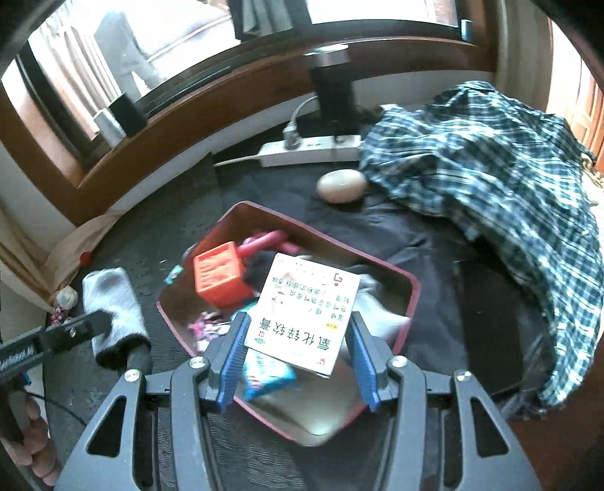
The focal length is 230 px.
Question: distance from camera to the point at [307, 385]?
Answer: Approximately 21.1 centimetres.

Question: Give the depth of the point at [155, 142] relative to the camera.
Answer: Approximately 41.4 centimetres.

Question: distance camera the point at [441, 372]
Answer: Approximately 18.1 centimetres.

